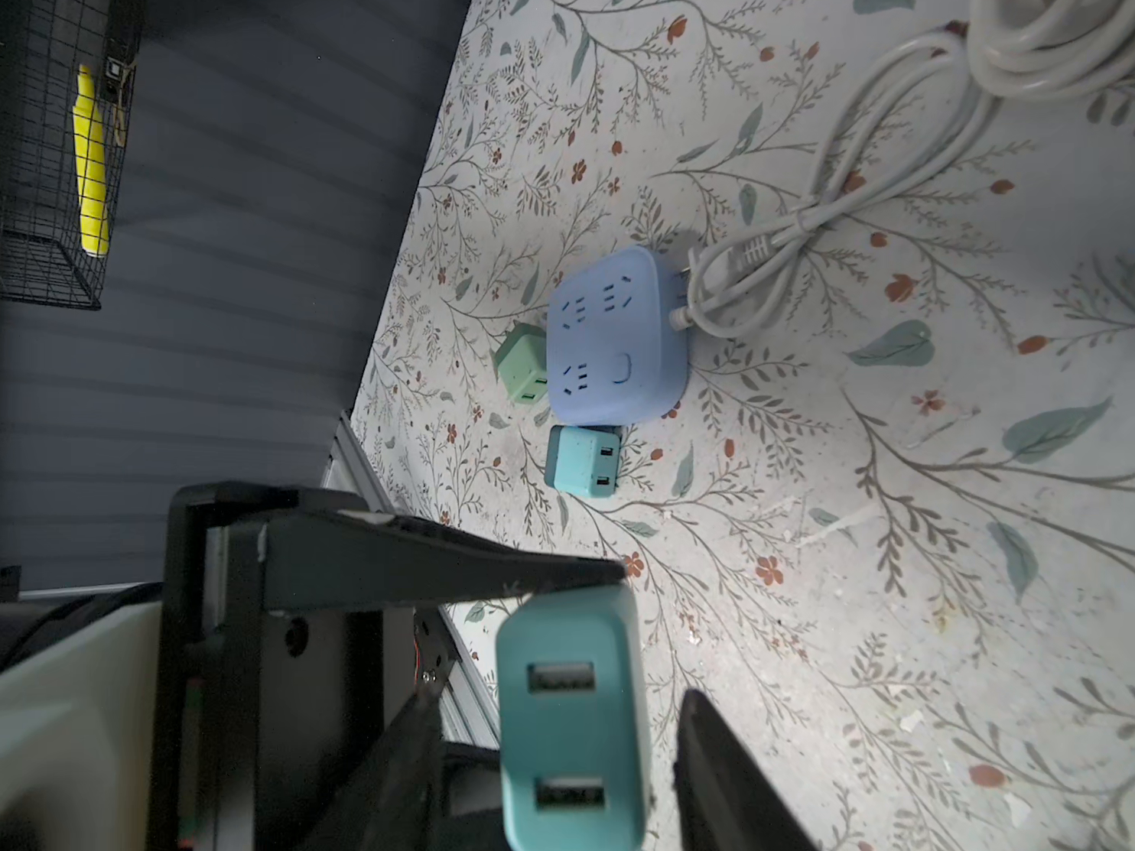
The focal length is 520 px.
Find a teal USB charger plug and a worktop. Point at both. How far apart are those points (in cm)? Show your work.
Teal USB charger plug: at (574, 722), depth ≈ 9.2 cm
Worktop: at (884, 612), depth ≈ 22.1 cm
Offset across the image ≈ 14.0 cm
Depth offset = 22.1 - 9.2 = 12.9 cm
Straight-line distance = √(offset across the image² + depth offset²) = √(14.0² + 12.9²) = 19.0 cm
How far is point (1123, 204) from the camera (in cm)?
18.0
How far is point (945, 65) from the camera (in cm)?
22.1
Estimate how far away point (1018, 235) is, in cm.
20.0
